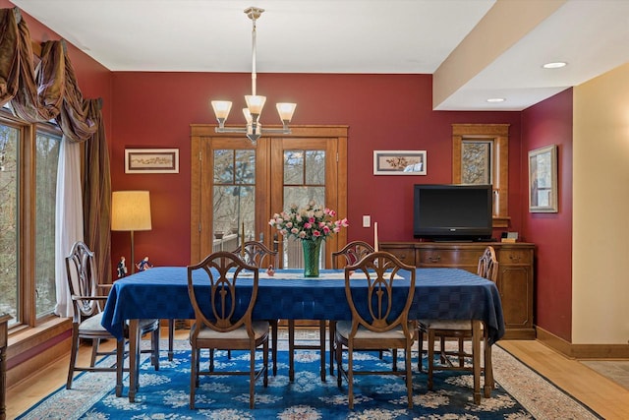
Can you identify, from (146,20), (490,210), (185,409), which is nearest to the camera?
(185,409)

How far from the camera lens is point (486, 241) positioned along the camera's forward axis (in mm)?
5520

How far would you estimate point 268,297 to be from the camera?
136 inches

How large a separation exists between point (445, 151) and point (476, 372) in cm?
289

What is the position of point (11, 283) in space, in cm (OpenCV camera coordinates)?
(-238, 58, 408)

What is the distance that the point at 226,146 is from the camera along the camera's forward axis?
18.8 ft

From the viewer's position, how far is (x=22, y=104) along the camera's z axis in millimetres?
3529

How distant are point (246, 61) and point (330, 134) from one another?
3.89ft

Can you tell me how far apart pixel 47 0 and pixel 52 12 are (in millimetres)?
238

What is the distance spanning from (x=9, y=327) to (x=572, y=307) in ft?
15.4

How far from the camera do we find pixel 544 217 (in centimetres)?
515

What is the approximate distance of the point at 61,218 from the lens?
15.0ft

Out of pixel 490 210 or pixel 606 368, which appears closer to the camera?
pixel 606 368

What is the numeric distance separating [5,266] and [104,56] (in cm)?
231

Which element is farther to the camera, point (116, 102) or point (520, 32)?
point (116, 102)

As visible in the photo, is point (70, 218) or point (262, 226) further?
point (262, 226)

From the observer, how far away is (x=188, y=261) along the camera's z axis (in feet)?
18.9

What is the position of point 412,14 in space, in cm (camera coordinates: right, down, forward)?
(76, -152, 404)

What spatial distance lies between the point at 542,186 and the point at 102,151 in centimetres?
441

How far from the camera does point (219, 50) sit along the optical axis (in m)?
5.01

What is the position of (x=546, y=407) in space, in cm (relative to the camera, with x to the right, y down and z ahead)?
(152, 129, 340)

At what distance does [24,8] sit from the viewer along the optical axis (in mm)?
3930

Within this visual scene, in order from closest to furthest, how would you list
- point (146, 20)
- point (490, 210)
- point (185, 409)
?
point (185, 409)
point (146, 20)
point (490, 210)
